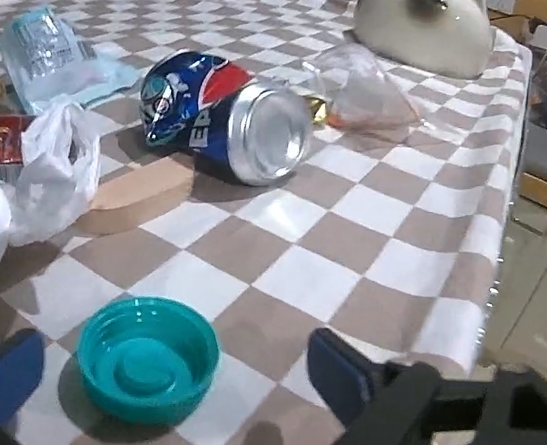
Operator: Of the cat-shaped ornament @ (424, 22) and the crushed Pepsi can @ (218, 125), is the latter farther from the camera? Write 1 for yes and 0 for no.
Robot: 0
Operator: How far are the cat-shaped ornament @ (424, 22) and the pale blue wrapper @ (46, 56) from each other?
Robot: Around 16.1 inches, point to point.
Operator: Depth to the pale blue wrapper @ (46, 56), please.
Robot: 12.9 inches, roughly.
